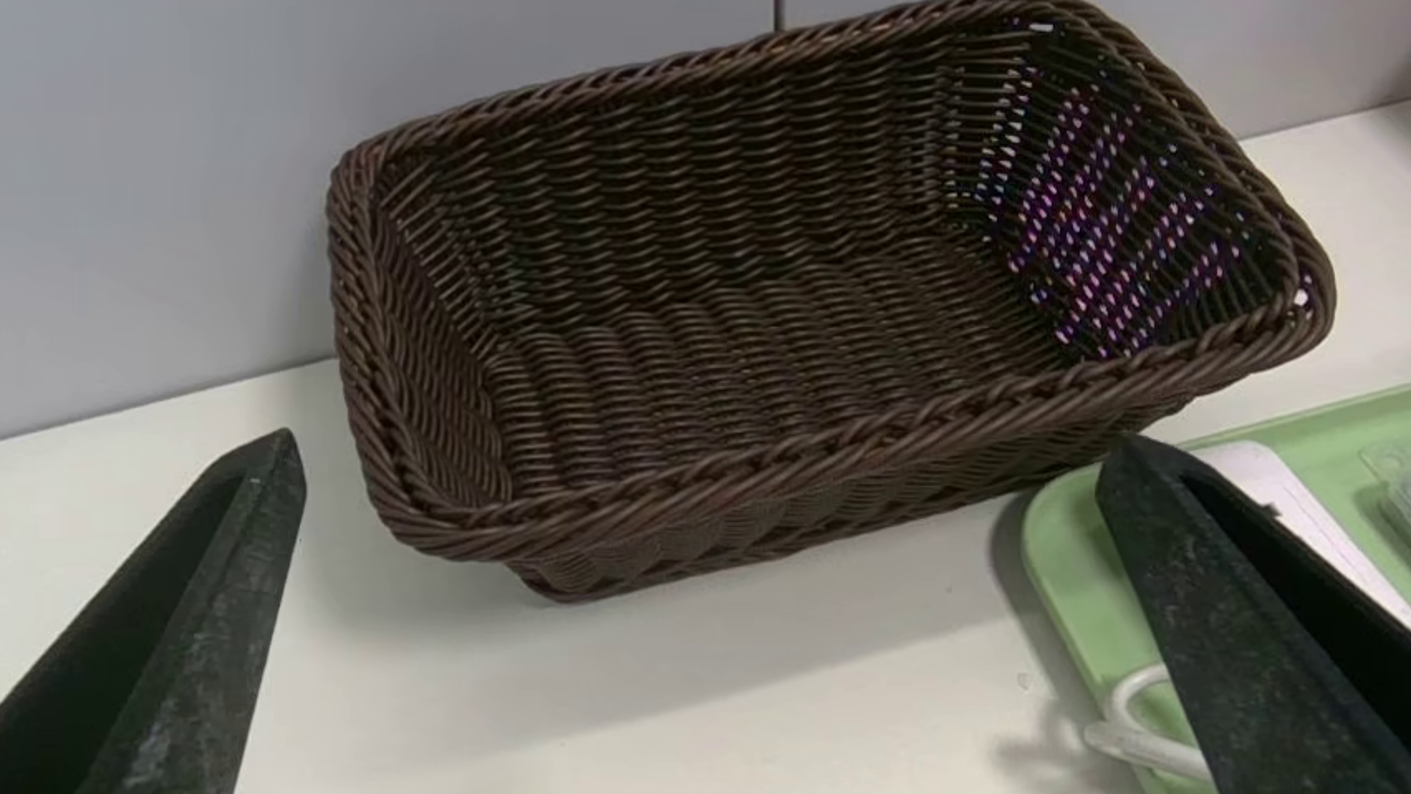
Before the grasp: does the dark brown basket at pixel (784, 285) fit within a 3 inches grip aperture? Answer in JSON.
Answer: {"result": false}
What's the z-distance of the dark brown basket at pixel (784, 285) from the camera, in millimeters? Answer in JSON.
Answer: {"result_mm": 463}
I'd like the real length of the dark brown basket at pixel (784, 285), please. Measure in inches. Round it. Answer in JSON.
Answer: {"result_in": 12}
